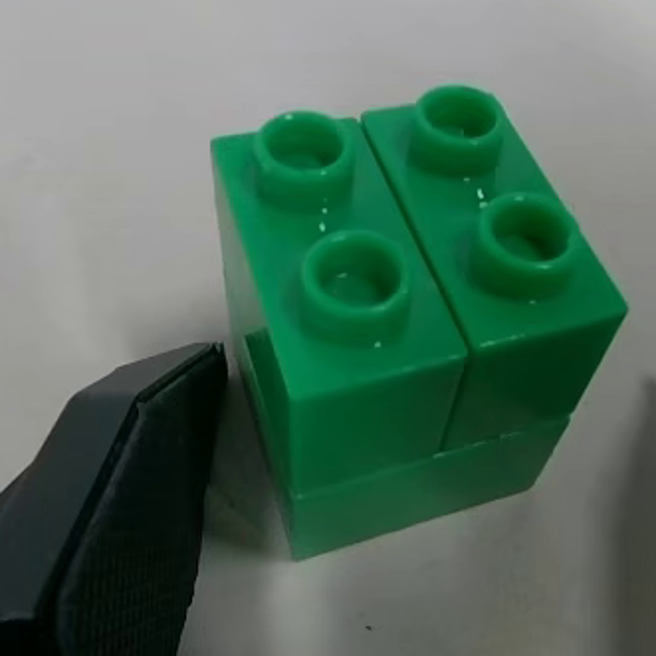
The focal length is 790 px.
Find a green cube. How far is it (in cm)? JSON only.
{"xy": [540, 310], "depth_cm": 7.6}
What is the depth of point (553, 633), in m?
0.089
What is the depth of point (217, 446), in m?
0.097
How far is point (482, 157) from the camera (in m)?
0.086
